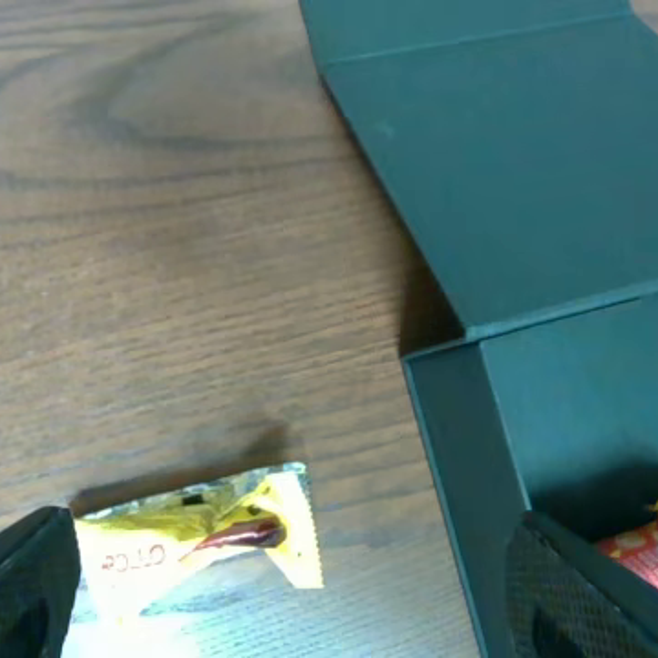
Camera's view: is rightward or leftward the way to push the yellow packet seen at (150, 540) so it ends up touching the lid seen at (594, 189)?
rightward
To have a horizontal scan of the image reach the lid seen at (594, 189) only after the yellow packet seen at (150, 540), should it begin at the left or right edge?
left
